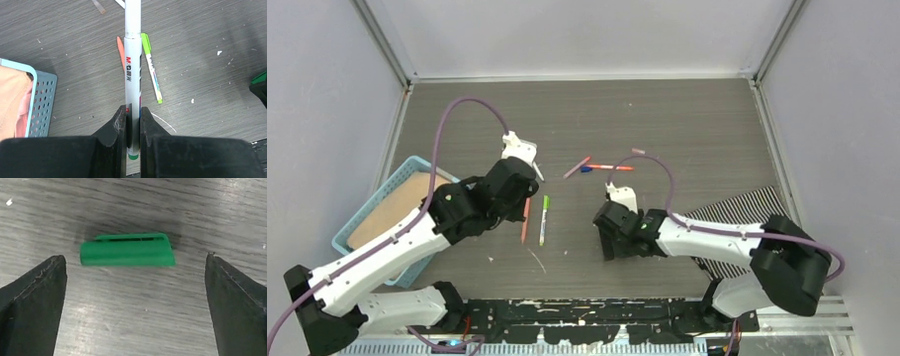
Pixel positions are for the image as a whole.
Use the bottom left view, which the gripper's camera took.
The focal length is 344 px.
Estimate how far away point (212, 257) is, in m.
0.139
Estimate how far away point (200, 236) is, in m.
0.155
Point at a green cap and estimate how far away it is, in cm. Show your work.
Pixel: (127, 250)
Edge pixels: (79, 249), (173, 249)
Span in the image = 173 − 79 = 94 px
Actual span ≈ 4.1 cm
Depth = focal length × actual span / span in the image = 344 × 4.1 / 94 = 15.0 cm
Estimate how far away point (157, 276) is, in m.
0.164
